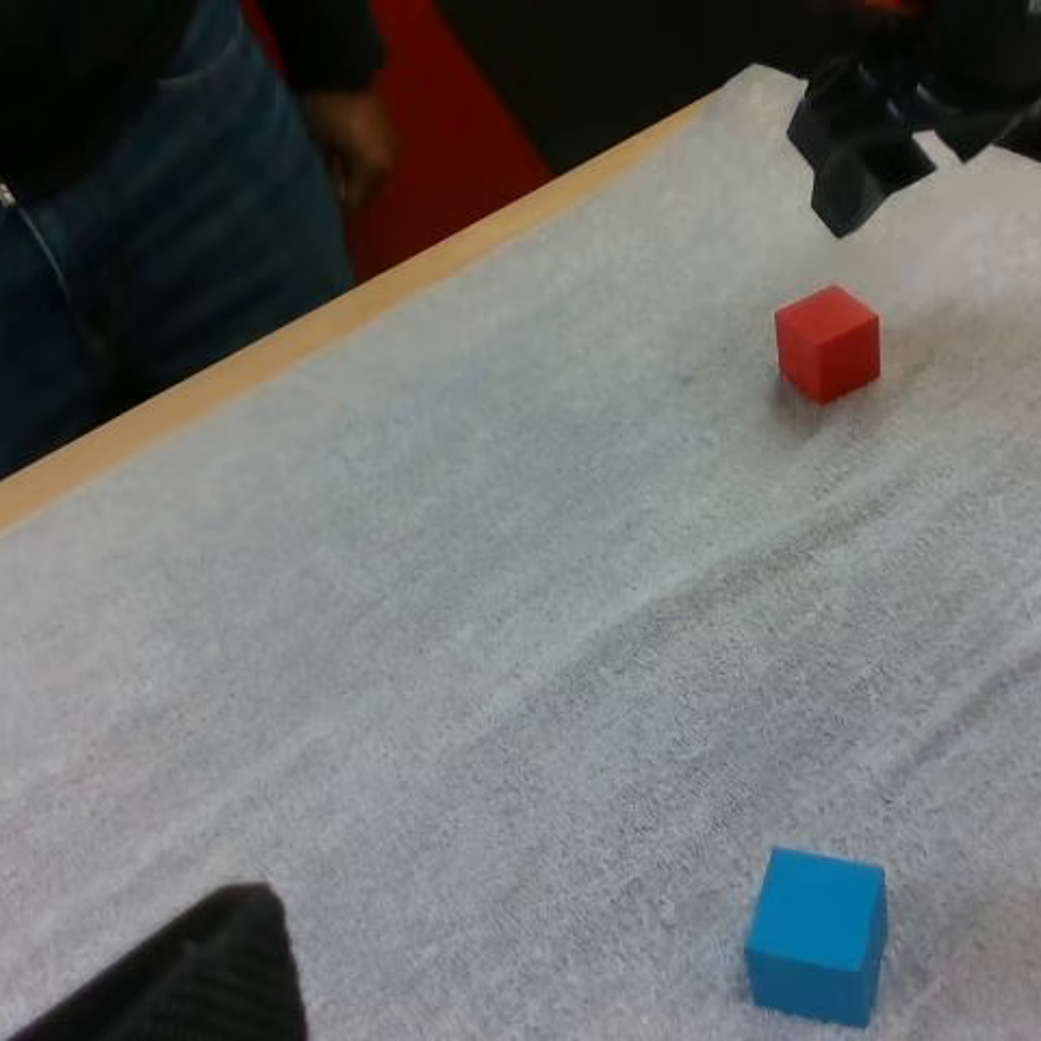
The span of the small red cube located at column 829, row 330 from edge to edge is 2.1 inches.
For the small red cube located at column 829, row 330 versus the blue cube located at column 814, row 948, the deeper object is the small red cube.
